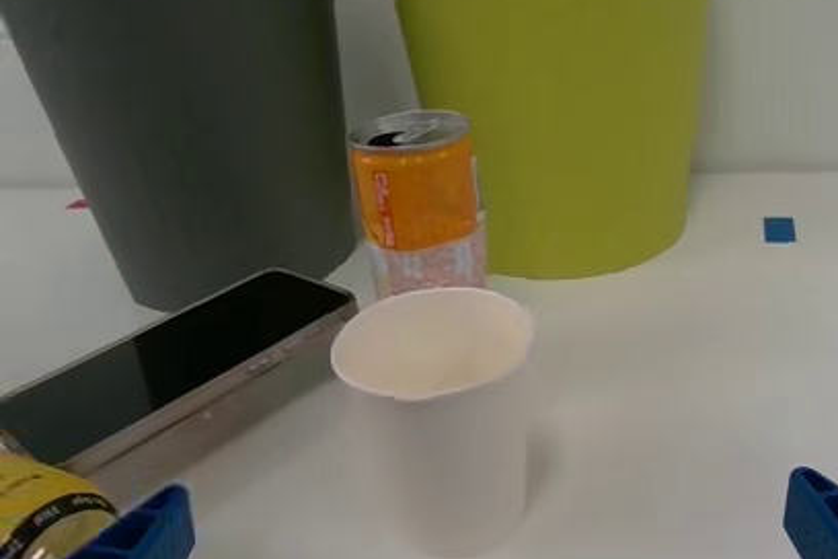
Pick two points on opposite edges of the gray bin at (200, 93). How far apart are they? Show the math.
Real size ~ 16.4 cm
Edge pixels: (52, 122), (340, 89)
Size in pixels = sqrt((340 - 52)**2 + (122 - 89)**2) = 290 px
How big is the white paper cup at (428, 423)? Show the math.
Real size ~ 9.7 cm
Edge pixels: (423, 548), (435, 289)
Size in pixels = sqrt((435 - 423)**2 + (548 - 289)**2) = 259 px
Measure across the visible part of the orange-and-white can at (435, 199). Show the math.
Real size ~ 5.0 cm
Edge pixels: (361, 212), (478, 192)
Size in pixels = sqrt((478 - 361)**2 + (212 - 192)**2) = 119 px
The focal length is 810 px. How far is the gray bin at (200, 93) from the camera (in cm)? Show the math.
Depth = focal length * real size / size in pixels = 810 * 16.4 / 290 = 45.8 cm
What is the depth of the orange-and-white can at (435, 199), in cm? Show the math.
Depth = focal length * real size / size in pixels = 810 * 5.0 / 119 = 34.0 cm
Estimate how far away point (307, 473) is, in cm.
35.1
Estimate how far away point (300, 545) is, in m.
0.314
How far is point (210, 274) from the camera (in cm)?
47.9
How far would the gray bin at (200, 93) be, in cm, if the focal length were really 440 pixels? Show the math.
Depth = focal length * real size / size in pixels = 440 * 16.4 / 290 = 24.9 cm
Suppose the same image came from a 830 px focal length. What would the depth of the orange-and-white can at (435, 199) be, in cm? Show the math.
Depth = focal length * real size / size in pixels = 830 * 5.0 / 119 = 34.9 cm
